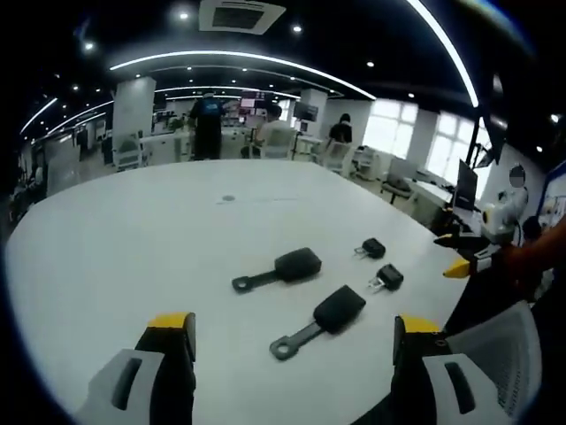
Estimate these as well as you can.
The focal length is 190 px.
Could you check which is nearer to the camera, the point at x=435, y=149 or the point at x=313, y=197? That's the point at x=313, y=197.
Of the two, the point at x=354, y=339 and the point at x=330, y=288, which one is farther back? My answer is the point at x=330, y=288.
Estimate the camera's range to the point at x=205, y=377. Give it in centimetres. About 14.9 centimetres from the camera.
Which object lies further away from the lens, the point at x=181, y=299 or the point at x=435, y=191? That would be the point at x=435, y=191.
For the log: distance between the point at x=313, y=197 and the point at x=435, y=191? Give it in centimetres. About 223.6 centimetres apart.
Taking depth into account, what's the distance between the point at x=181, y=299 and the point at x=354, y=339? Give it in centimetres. It comes to 26.3 centimetres.
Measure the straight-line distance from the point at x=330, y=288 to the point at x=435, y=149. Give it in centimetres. roughly 491.9 centimetres
